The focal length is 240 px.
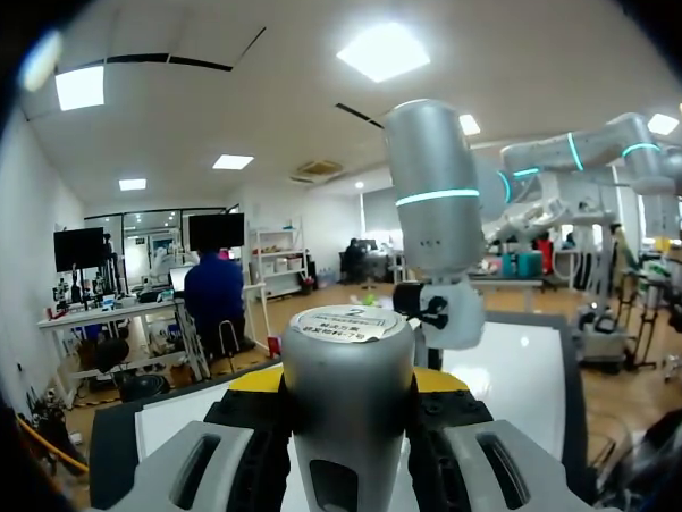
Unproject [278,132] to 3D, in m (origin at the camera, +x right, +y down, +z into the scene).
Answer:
(-0.855, -1.674, 2.871)

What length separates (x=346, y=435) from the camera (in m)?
0.067

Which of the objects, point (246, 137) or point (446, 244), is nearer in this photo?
point (446, 244)

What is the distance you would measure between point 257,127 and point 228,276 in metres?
2.125

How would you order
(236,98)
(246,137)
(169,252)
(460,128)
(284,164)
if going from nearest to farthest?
(460,128)
(236,98)
(169,252)
(246,137)
(284,164)

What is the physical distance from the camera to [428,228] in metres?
0.227

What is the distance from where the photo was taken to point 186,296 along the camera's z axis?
1.400 metres

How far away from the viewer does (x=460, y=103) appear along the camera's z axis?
216.8 centimetres

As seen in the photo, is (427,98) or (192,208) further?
(192,208)

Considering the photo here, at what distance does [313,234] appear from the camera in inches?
228.65

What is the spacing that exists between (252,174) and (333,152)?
1.741 meters

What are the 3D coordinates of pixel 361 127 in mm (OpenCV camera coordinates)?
(260, -1765, 2961)

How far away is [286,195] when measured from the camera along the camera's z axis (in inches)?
214.51

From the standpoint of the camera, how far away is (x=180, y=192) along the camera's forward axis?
14.661 ft

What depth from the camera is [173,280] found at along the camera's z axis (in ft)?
5.727

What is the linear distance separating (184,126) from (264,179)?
8.911 feet

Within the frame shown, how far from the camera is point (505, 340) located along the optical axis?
0.497m

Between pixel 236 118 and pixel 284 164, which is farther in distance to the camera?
pixel 284 164

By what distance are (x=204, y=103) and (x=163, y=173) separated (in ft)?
7.255

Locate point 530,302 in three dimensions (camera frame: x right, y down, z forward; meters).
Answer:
(1.281, 0.303, 1.236)

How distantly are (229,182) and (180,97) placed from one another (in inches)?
122.30

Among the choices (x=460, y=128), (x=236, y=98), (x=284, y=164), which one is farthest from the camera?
(x=284, y=164)

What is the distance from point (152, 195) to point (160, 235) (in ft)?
3.139
